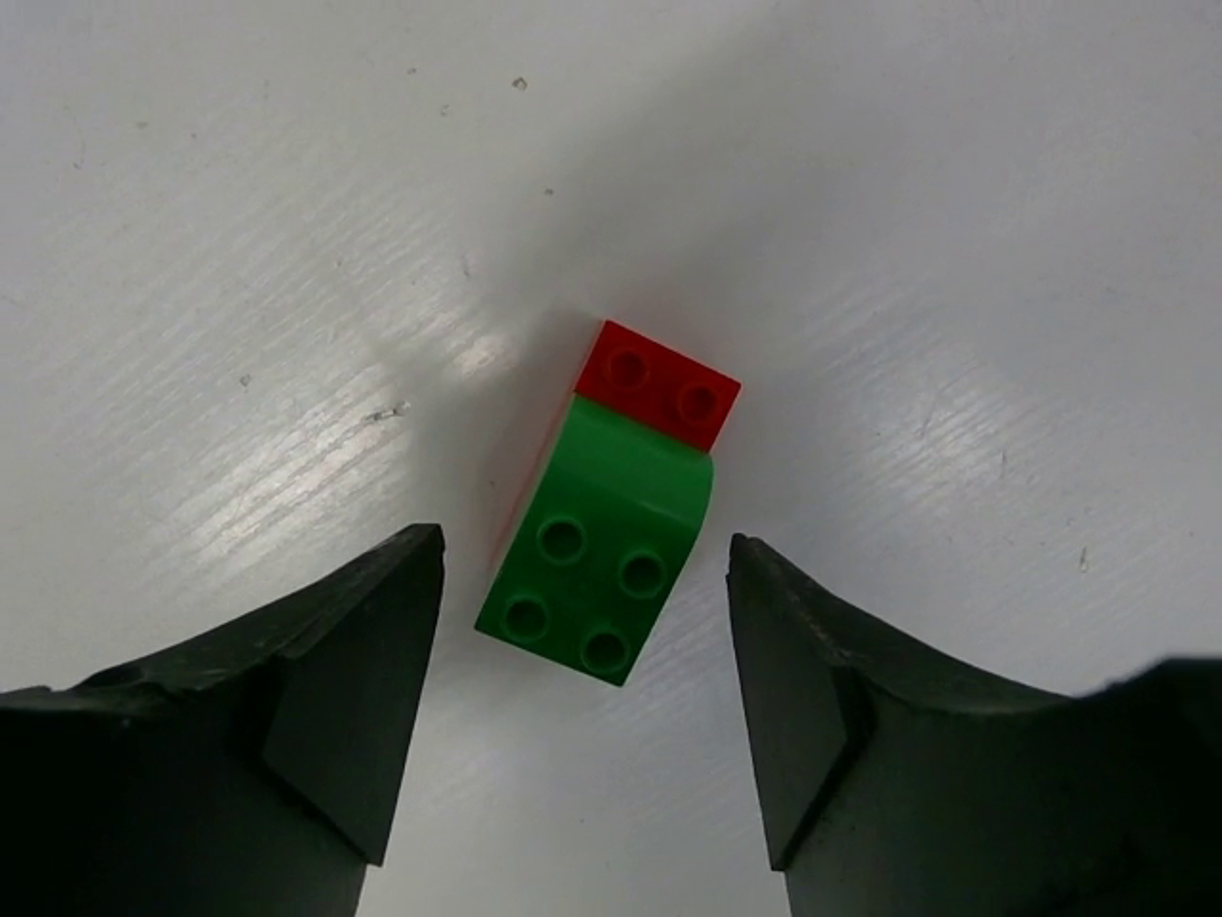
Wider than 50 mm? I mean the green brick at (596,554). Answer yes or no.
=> no
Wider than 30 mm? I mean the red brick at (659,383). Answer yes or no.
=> no
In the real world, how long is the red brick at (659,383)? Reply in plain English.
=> close to 31 mm
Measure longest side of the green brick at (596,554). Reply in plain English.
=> around 49 mm
